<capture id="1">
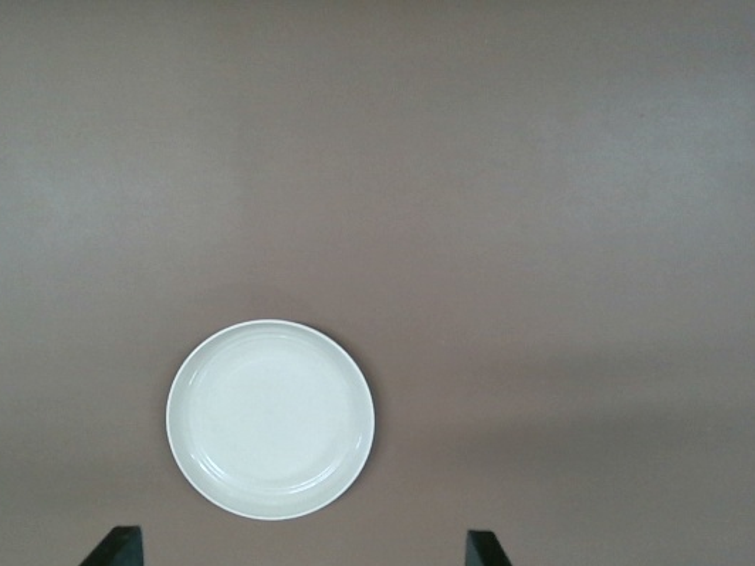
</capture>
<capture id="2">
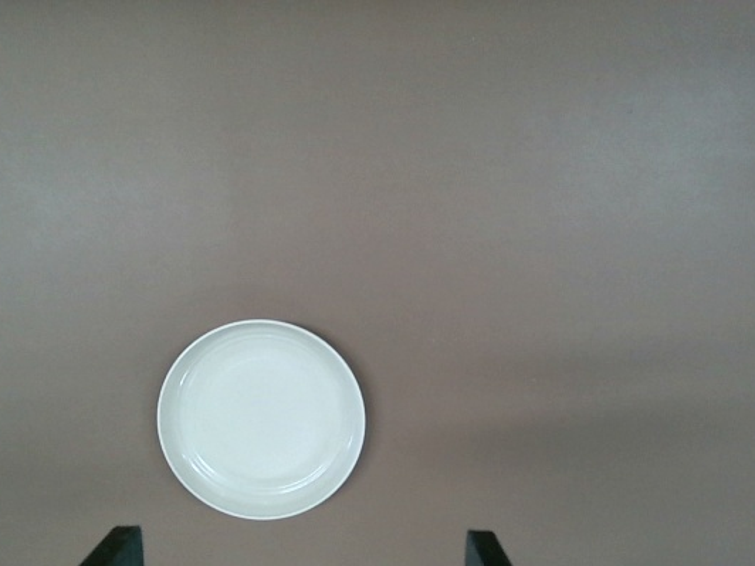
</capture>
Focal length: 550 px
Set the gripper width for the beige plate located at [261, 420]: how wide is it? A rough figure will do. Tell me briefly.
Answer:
The beige plate located at [261, 420]: about 200 millimeters.
